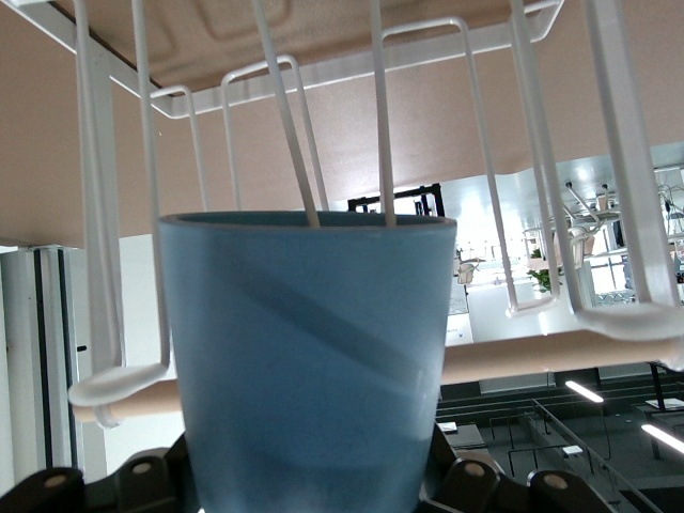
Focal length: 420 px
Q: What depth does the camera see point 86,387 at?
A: ~12.5 centimetres
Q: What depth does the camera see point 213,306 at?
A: ~8.0 centimetres
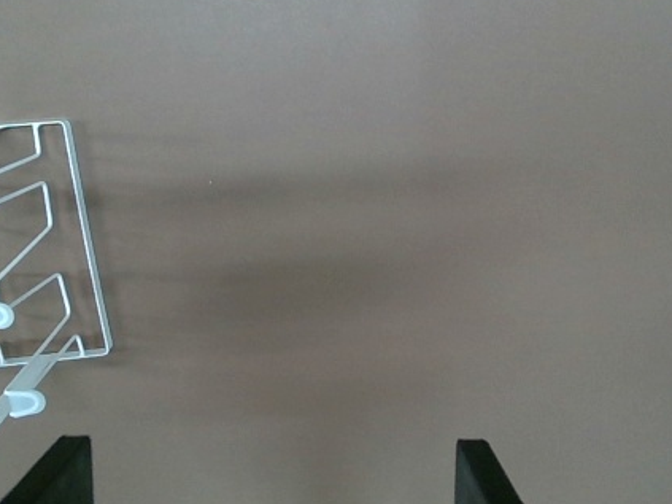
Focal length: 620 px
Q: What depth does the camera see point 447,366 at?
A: ~64.0 centimetres
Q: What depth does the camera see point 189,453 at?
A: ~65.2 centimetres
